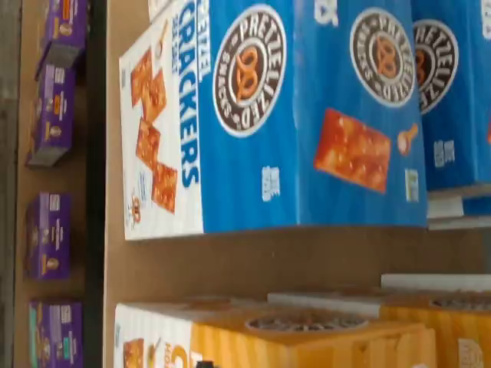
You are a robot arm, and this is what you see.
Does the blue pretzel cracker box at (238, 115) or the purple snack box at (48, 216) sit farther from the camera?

the purple snack box

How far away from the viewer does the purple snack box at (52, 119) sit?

76.3 cm

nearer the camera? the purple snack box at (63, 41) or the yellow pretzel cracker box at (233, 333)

the yellow pretzel cracker box

